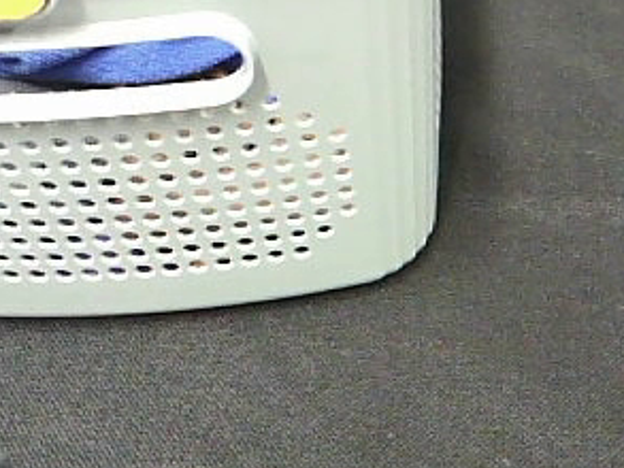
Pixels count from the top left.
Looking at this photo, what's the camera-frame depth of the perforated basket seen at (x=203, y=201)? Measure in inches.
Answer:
I'd estimate 15.5 in.
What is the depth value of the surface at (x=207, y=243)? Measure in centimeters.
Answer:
Maybe 41.5 cm.
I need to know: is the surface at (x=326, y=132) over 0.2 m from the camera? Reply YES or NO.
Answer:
YES
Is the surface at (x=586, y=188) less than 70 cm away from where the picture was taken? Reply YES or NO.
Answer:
YES
